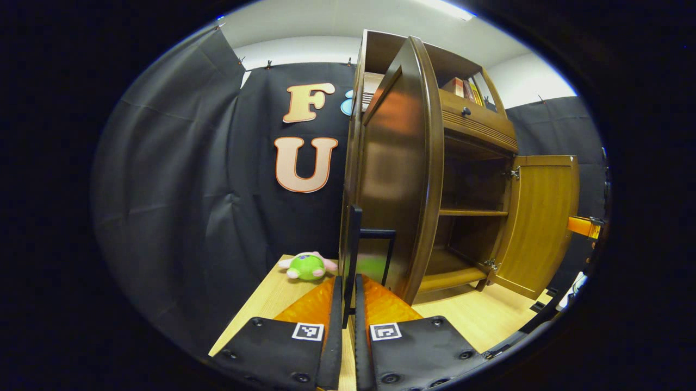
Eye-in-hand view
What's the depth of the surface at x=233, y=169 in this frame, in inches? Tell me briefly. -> Looking through the camera, the surface at x=233, y=169 is about 28.5in away.
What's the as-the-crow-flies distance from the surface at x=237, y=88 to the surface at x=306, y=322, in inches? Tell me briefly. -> A string stretched from the surface at x=237, y=88 to the surface at x=306, y=322 would measure 45.3in.
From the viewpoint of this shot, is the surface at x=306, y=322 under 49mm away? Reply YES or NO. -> NO
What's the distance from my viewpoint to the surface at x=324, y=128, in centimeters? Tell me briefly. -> The distance between the lens and the surface at x=324, y=128 is 82.9cm.
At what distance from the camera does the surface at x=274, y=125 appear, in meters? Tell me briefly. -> Looking through the camera, the surface at x=274, y=125 is about 0.811m away.
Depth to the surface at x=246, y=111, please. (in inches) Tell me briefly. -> The surface at x=246, y=111 appears at a camera distance of 28.8in.
